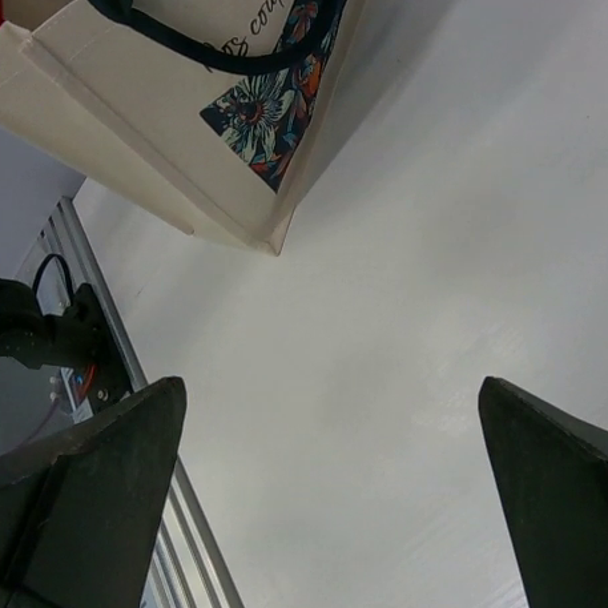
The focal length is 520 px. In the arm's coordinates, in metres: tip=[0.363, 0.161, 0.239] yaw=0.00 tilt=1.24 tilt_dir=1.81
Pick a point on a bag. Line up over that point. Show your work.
Bag: pixel (196, 129)
Spot straight below the gripper: (542, 437)
Error right in the picture ≈ -0.197 m
Error up in the picture ≈ 0.236 m
Picture right, in the arm's axes = (cos(yaw), sin(yaw)) = (cos(0.00), sin(0.00)) = (1.000, 0.000)
Picture up, in the arm's axes = (-sin(yaw), cos(yaw)) = (0.000, 1.000)
Move = error right × picture right + error up × picture up = -0.197 × (1.000, 0.000) + 0.236 × (0.000, 1.000) = (-0.197, 0.236) m
Goal = tip + move = (0.363, 0.161) + (-0.197, 0.236) = (0.166, 0.397) m
Length of the move = √((-0.197)² + 0.236²) = 0.307 m
Already lined up (within 0.02 m)? 0.307 ≥ 0.02, so no
